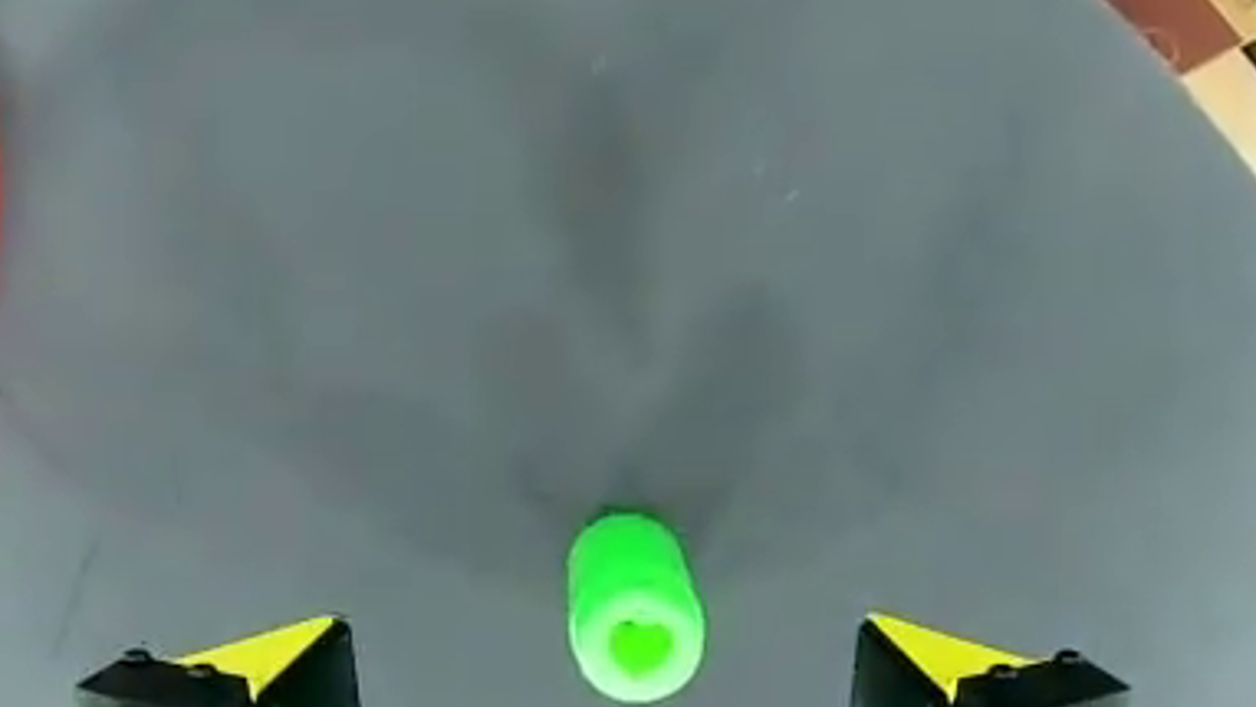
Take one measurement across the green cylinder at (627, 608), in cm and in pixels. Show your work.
Actual size ≈ 2.4 cm
Endpoints: (570, 608), (701, 608)
Size in the image = 701 − 570 = 131 px
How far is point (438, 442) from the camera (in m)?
0.167
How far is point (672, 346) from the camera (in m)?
0.168
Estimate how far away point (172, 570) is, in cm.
16.4
